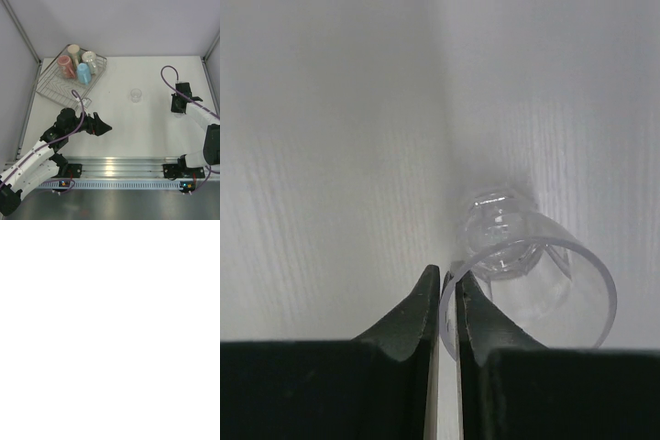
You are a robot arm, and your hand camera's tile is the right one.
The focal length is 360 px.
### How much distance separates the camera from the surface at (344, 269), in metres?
0.206 metres

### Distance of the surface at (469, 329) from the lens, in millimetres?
82 millimetres

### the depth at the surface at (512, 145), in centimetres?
18.2 centimetres

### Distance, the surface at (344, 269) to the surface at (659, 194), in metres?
0.177 metres

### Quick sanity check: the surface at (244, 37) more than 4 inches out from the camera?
yep

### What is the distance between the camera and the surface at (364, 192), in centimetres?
19.3 centimetres

